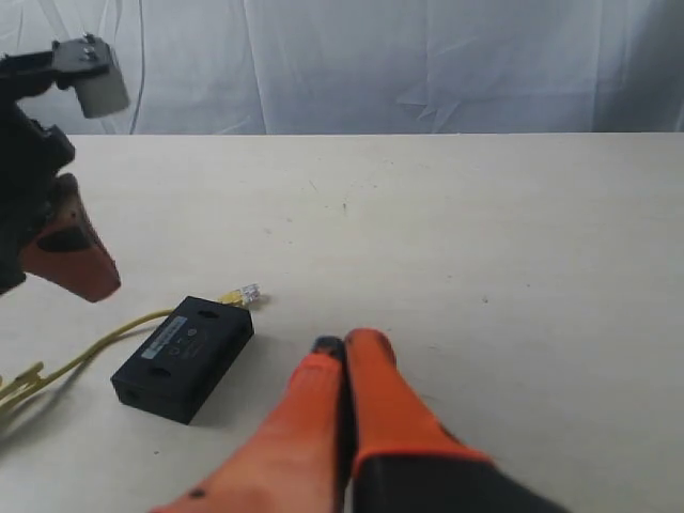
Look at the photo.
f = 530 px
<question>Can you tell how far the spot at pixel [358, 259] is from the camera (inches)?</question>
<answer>18.1 inches</answer>
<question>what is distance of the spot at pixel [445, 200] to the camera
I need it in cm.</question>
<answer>53.4 centimeters</answer>
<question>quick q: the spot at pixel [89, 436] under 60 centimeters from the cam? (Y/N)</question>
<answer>Y</answer>
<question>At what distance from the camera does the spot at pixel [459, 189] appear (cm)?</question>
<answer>55.1 centimeters</answer>
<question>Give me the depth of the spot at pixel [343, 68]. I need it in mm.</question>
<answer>768 millimeters</answer>
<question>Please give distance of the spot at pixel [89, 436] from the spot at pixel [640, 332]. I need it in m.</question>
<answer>0.369 meters</answer>
